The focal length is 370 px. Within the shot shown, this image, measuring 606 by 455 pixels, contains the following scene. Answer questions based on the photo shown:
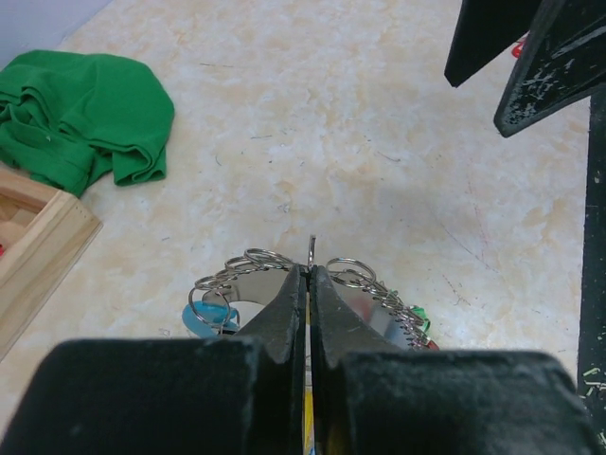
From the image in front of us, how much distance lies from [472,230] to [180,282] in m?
0.268

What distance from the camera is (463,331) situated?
0.291 metres

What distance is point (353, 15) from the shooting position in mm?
526

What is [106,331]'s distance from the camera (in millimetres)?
310

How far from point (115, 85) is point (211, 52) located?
0.141 m

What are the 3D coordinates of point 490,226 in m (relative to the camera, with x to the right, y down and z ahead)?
(0.167, -0.002, 0.337)

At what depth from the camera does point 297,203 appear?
365 mm

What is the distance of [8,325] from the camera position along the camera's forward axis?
0.300m

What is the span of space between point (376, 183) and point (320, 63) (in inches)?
8.07

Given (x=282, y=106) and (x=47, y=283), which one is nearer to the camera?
(x=47, y=283)

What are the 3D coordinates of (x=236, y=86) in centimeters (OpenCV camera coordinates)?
(-9.0, -17.7, 46.2)

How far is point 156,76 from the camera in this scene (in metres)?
0.484

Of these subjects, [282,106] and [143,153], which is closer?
[143,153]

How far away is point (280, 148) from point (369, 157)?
0.317 ft

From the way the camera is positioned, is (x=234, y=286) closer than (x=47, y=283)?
Yes

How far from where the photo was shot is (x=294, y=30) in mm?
516

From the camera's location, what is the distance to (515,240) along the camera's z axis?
328mm
